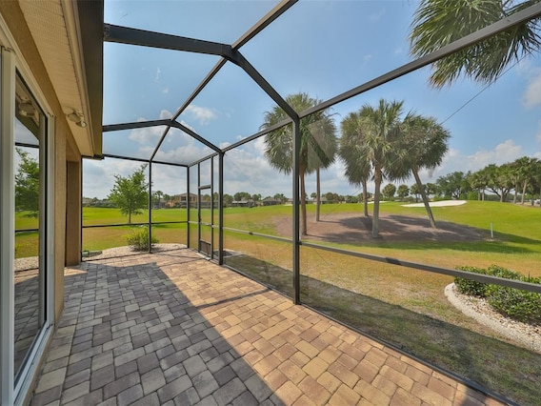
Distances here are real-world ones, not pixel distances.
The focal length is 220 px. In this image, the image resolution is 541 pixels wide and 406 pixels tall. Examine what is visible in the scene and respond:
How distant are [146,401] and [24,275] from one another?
141cm

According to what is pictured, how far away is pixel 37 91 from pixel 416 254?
152 inches

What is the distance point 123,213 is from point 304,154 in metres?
6.94

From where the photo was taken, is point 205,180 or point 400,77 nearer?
point 400,77

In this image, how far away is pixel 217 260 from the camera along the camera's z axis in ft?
18.0

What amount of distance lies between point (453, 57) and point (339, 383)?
9.64 ft

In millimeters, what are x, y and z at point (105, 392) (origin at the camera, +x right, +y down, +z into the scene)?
(-1322, 1512, 1733)

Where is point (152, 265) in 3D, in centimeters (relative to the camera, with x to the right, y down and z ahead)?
(-284, 150, 522)

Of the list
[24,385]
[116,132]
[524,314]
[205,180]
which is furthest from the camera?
[205,180]

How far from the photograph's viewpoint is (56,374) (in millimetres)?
1906

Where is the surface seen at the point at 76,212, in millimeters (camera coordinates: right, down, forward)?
(-4568, 207, 5101)

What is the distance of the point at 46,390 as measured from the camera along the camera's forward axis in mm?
1741

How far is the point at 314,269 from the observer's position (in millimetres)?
3375

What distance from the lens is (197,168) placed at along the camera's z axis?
20.8 feet

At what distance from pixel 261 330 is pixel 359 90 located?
2.96 meters

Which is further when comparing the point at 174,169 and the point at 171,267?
the point at 174,169

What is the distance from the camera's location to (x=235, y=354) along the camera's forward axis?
2150 mm

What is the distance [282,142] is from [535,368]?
3.70 metres

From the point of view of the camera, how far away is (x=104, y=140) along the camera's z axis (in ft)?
16.3

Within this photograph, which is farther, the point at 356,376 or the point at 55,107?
the point at 55,107

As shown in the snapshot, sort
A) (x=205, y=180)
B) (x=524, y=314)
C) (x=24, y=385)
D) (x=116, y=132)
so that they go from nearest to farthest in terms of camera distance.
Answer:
1. (x=24, y=385)
2. (x=524, y=314)
3. (x=116, y=132)
4. (x=205, y=180)

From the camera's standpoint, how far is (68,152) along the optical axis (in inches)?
168

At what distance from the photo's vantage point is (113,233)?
7140mm
